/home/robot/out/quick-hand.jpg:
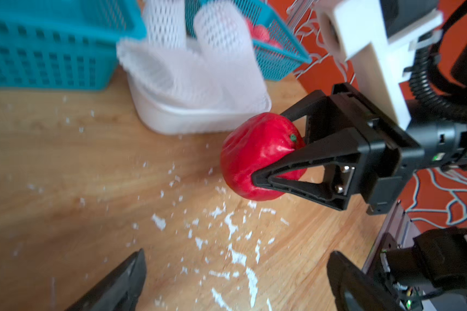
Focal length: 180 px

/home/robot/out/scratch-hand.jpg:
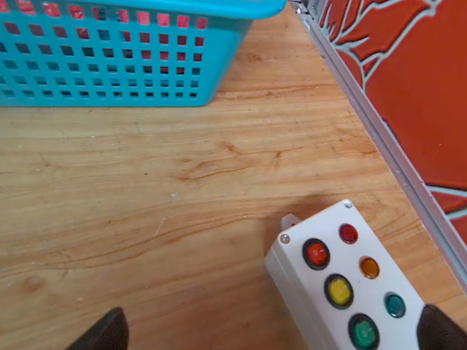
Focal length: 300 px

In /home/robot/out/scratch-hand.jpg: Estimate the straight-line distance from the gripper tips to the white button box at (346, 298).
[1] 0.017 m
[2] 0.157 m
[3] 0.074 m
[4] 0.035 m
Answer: 3
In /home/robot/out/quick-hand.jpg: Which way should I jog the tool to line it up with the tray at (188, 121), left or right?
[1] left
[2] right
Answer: 1
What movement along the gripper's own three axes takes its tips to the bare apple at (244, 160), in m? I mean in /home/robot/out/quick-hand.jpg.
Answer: right 0.006 m, up 0.009 m, forward 0.089 m
